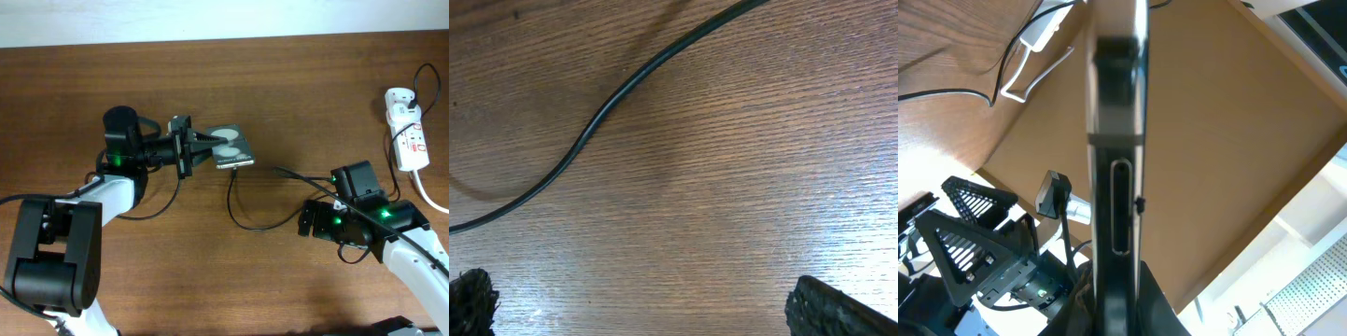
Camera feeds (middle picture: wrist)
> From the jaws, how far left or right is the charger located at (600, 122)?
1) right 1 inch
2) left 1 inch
2
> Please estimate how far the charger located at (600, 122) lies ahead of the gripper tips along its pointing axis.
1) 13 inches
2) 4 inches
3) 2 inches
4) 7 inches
2
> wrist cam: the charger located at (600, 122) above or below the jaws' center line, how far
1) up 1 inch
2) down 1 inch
1
